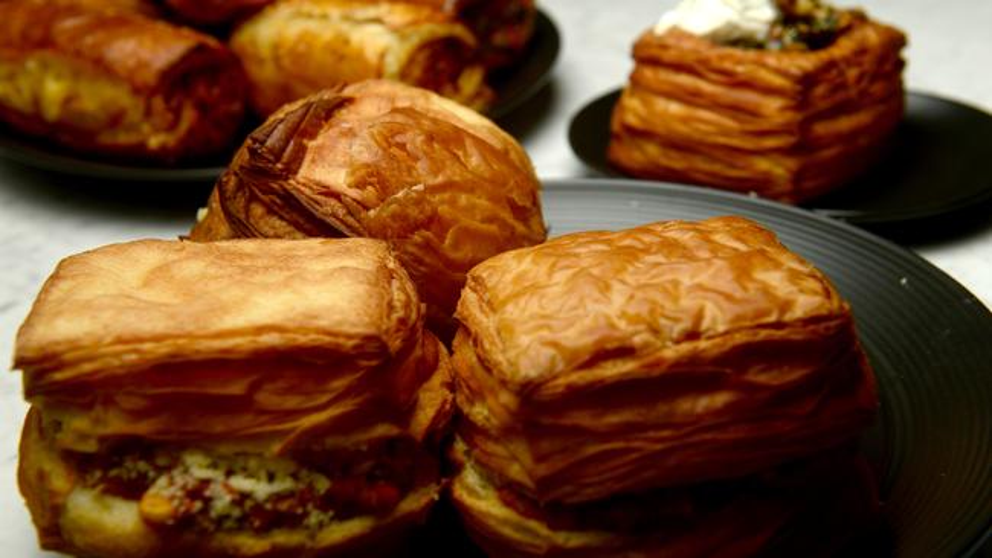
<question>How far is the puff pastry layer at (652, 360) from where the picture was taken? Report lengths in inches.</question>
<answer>~15.1 in</answer>
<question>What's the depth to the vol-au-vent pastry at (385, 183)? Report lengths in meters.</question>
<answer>~0.462 m</answer>
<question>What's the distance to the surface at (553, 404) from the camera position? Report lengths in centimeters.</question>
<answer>~38.4 cm</answer>
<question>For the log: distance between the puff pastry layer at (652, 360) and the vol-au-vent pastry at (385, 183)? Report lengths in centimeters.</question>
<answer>~11.2 cm</answer>
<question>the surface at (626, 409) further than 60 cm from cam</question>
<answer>No</answer>
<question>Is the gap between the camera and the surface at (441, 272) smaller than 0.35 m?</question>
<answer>No</answer>
